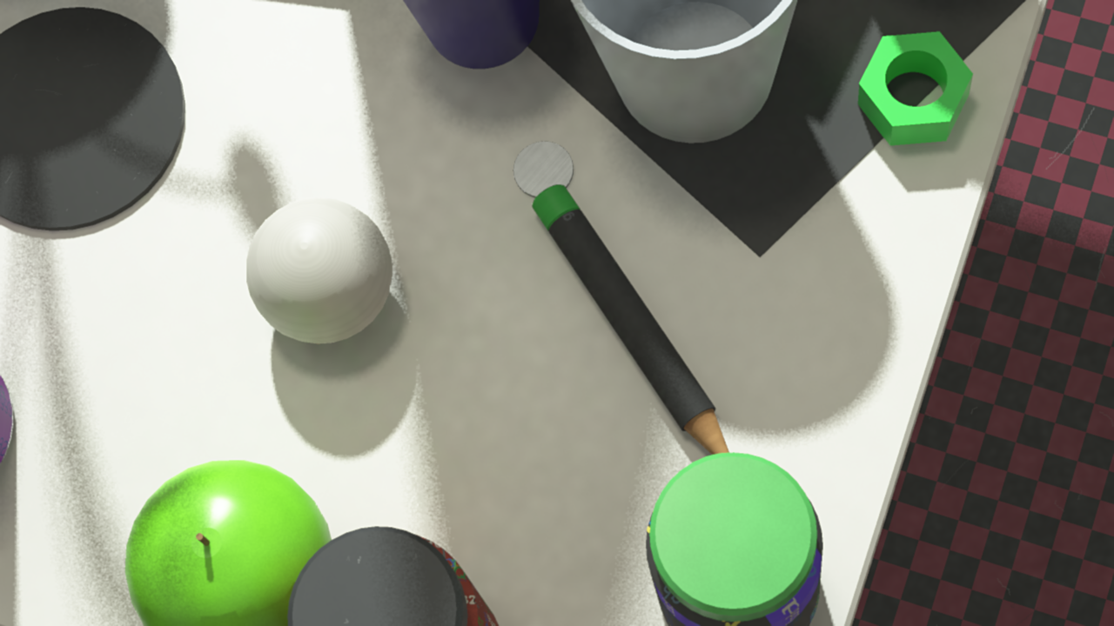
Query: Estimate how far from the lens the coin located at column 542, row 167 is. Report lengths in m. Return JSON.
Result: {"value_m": 0.89}
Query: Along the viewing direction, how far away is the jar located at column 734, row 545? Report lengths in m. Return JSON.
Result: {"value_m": 0.74}
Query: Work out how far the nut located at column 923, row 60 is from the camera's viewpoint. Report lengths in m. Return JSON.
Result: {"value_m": 0.87}
